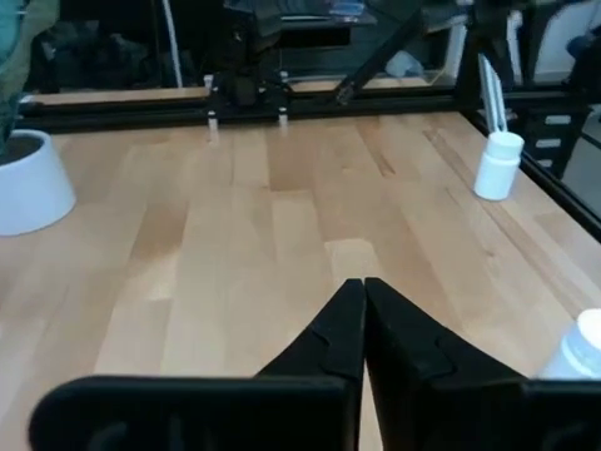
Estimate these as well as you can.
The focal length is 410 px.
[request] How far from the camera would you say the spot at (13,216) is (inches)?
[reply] Around 16.3 inches
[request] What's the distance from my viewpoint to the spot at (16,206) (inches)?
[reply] Around 16.1 inches
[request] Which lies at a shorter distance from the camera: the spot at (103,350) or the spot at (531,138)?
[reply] The spot at (103,350)
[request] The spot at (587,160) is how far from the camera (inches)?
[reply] Around 90.5 inches
